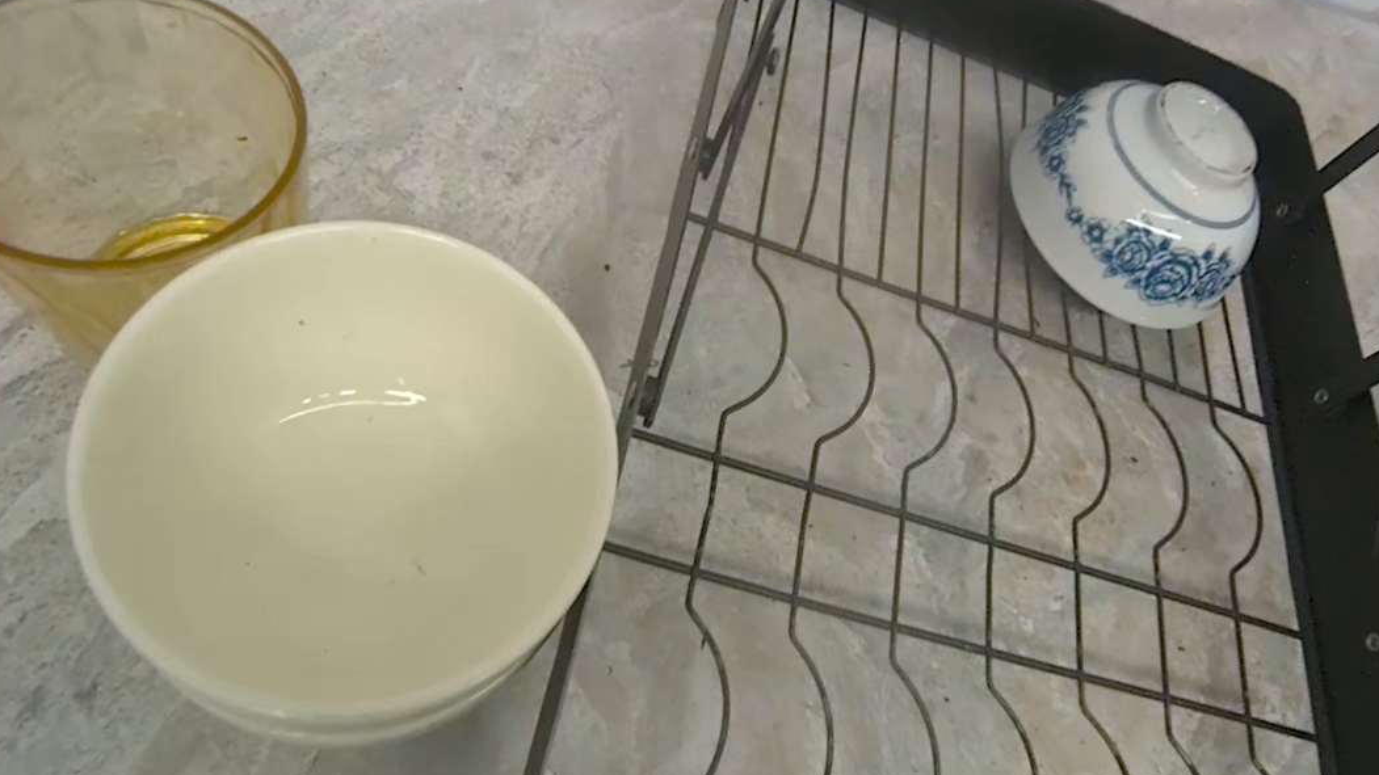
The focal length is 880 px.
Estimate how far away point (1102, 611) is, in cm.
34.5
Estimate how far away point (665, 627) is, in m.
0.29
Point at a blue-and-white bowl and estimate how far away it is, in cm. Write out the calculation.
Position in the image: (1134, 205)
Opposite edges: (1012, 204), (1261, 204)
Span in pixels = 1261 - 1012 = 249 px
True span ≈ 10.4 cm
Distance from the camera = focal length · true span / span in pixels = 880 · 10.4 / 249 = 36.8 cm
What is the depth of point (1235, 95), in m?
0.43
